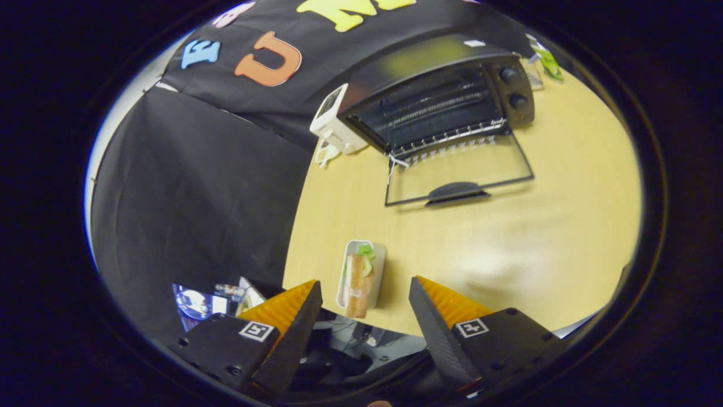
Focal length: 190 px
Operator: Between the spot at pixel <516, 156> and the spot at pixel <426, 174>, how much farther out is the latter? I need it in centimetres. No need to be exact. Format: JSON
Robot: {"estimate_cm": 13}
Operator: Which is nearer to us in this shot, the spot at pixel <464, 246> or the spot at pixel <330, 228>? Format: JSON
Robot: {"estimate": "spot at pixel <464, 246>"}
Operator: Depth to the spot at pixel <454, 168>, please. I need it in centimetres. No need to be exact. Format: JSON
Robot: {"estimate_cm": 32}
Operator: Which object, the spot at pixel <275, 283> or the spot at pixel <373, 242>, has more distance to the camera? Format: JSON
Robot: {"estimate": "spot at pixel <275, 283>"}
